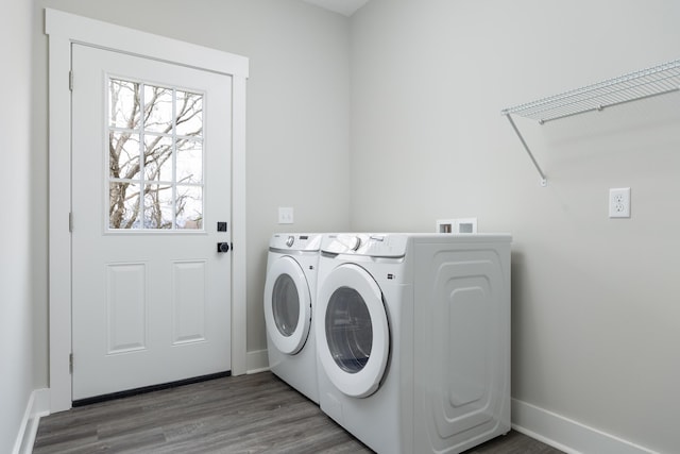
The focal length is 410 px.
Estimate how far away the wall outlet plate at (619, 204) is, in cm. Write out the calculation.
Edges: (619, 187), (619, 218)
Actual size ≈ 11.7 cm
Size in pixels = 218 - 187 = 31 px
Depth = focal length · actual size / size in pixels = 410 · 11.7 / 31 = 154.7 cm
